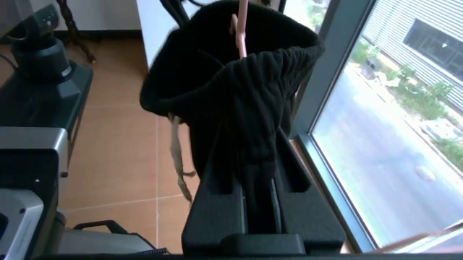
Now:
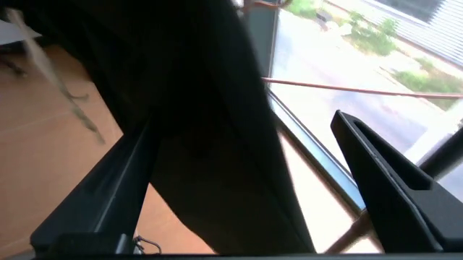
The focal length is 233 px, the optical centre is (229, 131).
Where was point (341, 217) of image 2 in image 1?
out of view
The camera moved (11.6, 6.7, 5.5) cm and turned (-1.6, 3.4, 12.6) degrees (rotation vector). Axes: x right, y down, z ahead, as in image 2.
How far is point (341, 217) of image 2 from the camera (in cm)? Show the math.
Same point in image 1: out of view, so can't triangulate
Estimated depth ≈ 104.1 cm
